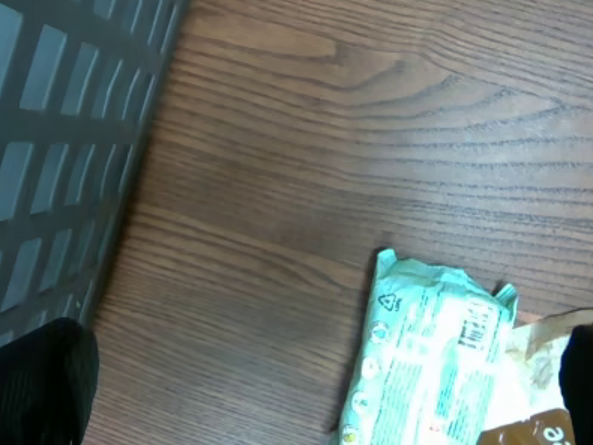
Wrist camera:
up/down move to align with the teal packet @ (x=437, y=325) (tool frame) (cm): down by 11.2
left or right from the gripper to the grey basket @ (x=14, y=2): left
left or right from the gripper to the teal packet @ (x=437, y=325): right
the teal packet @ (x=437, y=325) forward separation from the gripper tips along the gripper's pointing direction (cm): 12.6
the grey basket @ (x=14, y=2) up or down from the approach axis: up
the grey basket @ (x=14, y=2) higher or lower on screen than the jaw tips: higher
